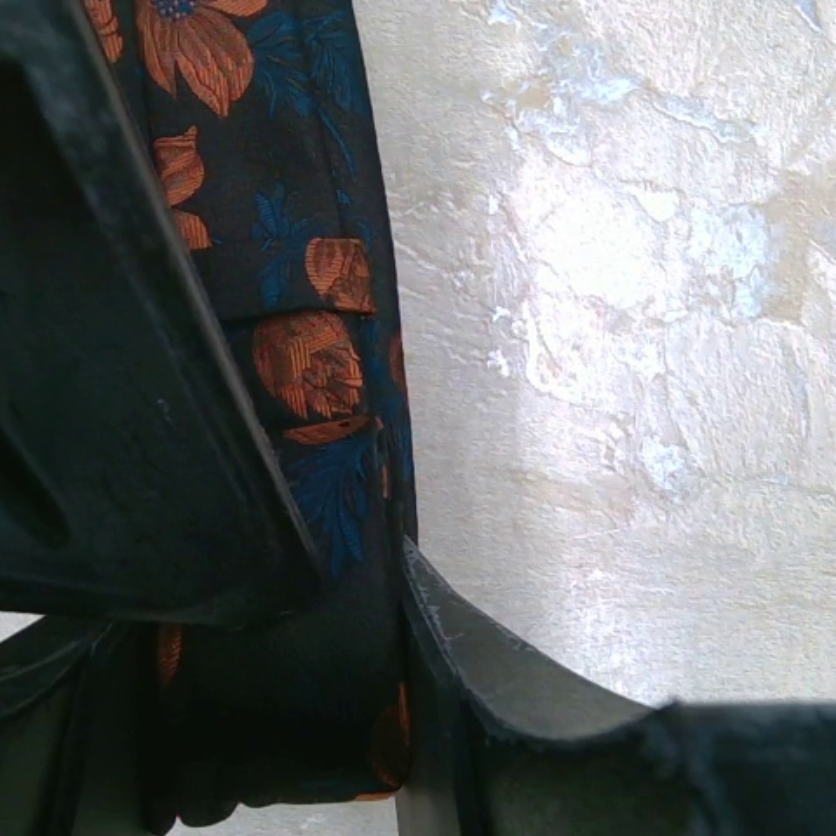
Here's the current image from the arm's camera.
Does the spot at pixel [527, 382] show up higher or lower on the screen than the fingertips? higher
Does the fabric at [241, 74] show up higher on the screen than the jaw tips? yes
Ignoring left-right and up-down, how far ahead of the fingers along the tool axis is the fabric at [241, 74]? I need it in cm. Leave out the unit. 5.8
